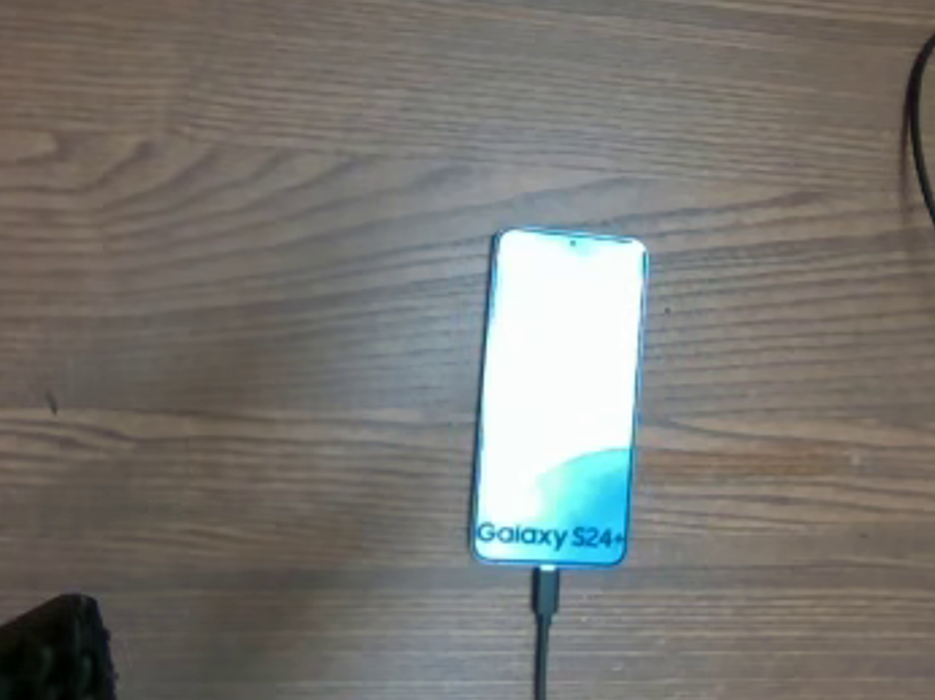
Operator: Can the hand, opened 10 cm, get around the phone at pixel [563, 358]? Yes or no?
Robot: Yes
Operator: How long is the phone at pixel [563, 358] from one end to the other (centimeters)? Reply in plain English.
Robot: About 15.6 cm.
Operator: How far away from the viewer does the phone at pixel [563, 358] sit (centimeters)? Reply in plain English.
Robot: Approximately 41.9 cm.
